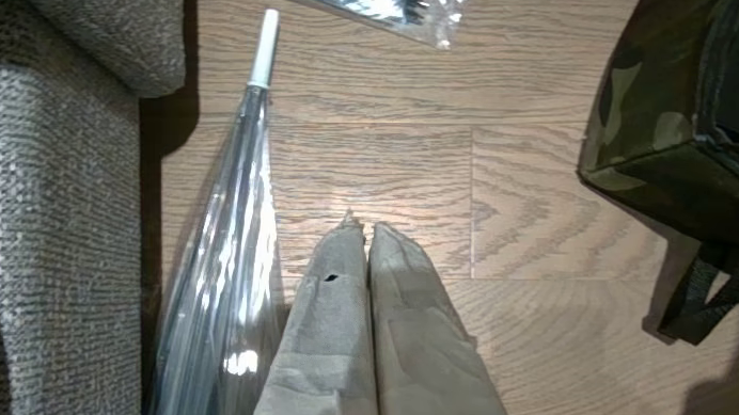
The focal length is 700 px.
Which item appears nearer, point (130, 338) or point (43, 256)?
point (43, 256)

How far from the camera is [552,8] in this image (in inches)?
24.92

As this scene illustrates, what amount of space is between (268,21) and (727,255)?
0.406 m

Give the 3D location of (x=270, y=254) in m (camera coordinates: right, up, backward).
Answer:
(-0.084, -0.039, -0.571)

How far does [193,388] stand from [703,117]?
1.303ft

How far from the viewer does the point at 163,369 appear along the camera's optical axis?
1.734 ft

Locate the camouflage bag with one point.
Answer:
(641, 117)

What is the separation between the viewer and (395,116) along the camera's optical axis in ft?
2.008

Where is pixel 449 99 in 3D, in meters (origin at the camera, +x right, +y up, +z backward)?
(0.063, 0.090, -0.618)

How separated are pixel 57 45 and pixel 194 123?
28.0 centimetres

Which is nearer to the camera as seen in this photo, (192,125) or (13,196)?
(13,196)

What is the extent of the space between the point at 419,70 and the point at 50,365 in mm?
412

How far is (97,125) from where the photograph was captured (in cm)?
38.2

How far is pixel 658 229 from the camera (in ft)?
2.029

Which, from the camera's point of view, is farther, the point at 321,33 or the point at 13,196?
the point at 321,33

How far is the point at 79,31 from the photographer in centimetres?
32.1

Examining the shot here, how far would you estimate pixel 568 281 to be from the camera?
608 millimetres

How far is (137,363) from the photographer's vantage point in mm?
446
